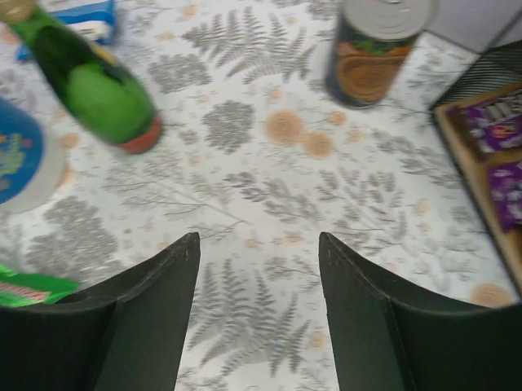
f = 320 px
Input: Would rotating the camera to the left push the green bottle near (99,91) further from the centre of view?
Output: no
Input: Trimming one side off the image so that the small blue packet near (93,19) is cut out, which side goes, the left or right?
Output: left
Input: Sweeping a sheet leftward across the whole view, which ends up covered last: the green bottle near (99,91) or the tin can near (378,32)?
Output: the green bottle
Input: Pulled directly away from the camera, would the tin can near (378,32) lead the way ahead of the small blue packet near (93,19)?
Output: no
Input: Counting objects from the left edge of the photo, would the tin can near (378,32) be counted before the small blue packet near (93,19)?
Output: no
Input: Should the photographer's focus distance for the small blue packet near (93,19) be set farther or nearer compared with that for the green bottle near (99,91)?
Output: farther
